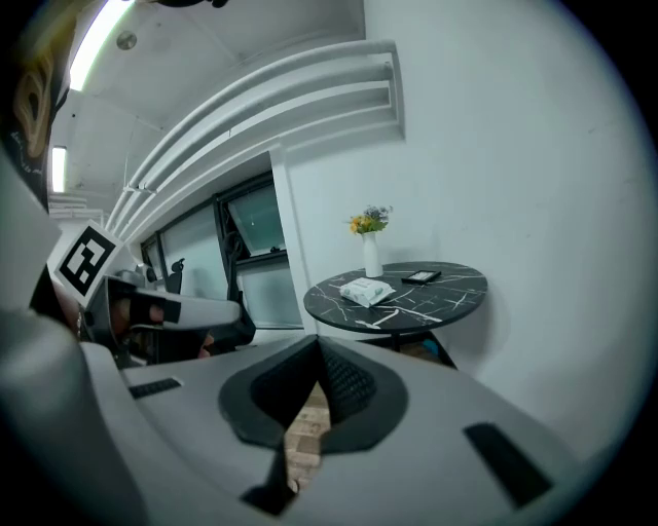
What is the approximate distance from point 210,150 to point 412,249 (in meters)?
1.923

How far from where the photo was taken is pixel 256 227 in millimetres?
1717

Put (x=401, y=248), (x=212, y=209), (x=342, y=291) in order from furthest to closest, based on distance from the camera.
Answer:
(x=212, y=209) → (x=401, y=248) → (x=342, y=291)

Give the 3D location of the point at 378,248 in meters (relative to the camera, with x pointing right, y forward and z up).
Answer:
(0.402, 1.072, 0.098)

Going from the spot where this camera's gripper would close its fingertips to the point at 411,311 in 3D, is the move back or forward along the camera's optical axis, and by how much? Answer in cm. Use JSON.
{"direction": "forward", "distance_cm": 27.1}

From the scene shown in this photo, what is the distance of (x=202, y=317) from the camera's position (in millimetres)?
117

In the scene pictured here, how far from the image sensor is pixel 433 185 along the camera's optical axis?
2.514ft

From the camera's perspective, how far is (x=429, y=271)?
25.13 inches

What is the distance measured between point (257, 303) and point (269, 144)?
1.642 meters

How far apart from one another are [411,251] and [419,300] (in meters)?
0.717

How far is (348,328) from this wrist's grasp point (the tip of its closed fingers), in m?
0.318

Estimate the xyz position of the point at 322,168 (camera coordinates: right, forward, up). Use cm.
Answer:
(-0.4, 106.7, 70.1)

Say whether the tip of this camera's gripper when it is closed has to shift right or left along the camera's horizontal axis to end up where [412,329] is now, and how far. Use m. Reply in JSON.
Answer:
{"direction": "right", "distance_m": 0.215}

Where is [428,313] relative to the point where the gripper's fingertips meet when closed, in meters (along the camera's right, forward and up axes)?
(0.279, 0.237, -0.082)

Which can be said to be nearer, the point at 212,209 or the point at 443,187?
the point at 443,187

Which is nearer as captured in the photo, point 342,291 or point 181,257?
point 342,291

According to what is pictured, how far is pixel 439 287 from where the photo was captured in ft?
1.551

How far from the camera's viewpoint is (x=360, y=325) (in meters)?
0.380

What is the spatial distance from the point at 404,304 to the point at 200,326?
19.03 inches

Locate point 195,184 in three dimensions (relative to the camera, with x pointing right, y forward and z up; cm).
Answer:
(-134.8, 126.9, 82.2)

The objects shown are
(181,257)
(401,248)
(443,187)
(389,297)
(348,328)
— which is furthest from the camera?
(181,257)

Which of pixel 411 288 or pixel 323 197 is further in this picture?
pixel 323 197

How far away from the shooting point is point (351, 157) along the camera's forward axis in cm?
101.5

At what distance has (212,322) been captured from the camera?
0.404ft

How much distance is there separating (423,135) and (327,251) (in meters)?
1.001

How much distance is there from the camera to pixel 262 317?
173.7 centimetres

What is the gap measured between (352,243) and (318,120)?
106.2cm
